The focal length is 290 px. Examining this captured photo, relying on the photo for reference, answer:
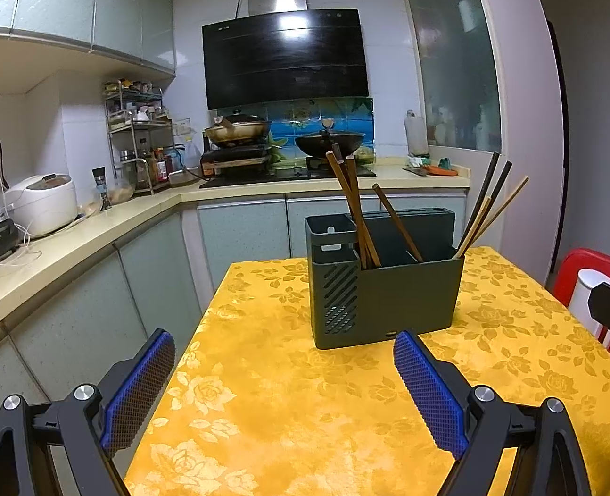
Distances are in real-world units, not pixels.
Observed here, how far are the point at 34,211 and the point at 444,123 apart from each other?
174.5 centimetres

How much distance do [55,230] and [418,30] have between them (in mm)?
1966

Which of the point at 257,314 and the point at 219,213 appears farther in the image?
the point at 219,213

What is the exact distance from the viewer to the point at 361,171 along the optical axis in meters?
1.26

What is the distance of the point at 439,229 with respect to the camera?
377mm

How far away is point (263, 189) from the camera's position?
1.09 metres

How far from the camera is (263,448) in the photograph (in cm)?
23.5

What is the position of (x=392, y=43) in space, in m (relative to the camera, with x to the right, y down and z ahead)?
(0.531, -1.175, 1.320)

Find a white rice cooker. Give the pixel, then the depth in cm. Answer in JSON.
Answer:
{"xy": [42, 204], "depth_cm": 65.3}

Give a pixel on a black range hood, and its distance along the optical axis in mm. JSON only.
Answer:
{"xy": [284, 57], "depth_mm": 1267}

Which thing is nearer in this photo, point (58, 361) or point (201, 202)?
point (58, 361)

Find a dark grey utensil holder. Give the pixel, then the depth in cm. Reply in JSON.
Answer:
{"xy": [382, 293], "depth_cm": 35.3}

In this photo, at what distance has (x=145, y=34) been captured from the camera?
101.6 centimetres

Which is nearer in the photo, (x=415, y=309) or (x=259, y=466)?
(x=259, y=466)

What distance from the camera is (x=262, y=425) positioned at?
262 millimetres

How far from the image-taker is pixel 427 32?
3.649 feet

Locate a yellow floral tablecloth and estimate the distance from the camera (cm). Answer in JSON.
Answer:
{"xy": [283, 414], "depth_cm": 27.7}

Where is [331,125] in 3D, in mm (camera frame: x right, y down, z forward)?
(127, -561, 1256)

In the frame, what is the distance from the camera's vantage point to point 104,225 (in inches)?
28.35

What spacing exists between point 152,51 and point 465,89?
4.941 feet

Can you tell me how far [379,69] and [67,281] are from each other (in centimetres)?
170.4
